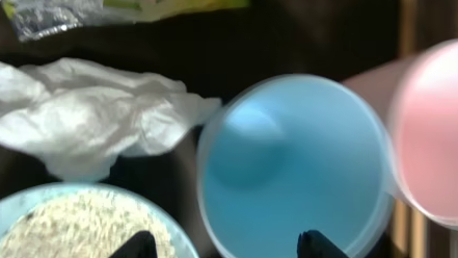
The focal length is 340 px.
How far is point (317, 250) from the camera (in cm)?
8.0
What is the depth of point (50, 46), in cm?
17.8
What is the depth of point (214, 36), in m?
0.196
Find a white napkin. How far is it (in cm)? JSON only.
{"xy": [77, 112], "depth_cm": 16.1}
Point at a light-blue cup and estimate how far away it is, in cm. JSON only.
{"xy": [294, 179], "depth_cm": 17.1}
